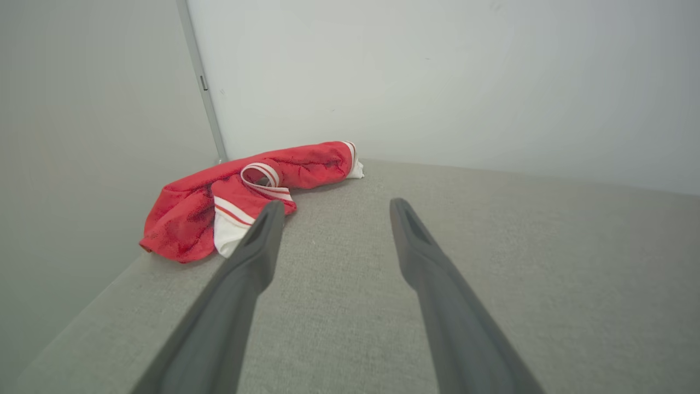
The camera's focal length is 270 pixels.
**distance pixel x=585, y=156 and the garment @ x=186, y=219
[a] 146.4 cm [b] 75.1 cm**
[b] 75.1 cm

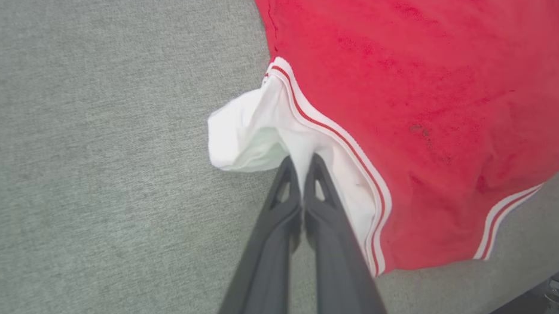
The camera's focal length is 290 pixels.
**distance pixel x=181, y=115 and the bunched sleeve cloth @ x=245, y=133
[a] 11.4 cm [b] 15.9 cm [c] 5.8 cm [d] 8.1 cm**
[c] 5.8 cm

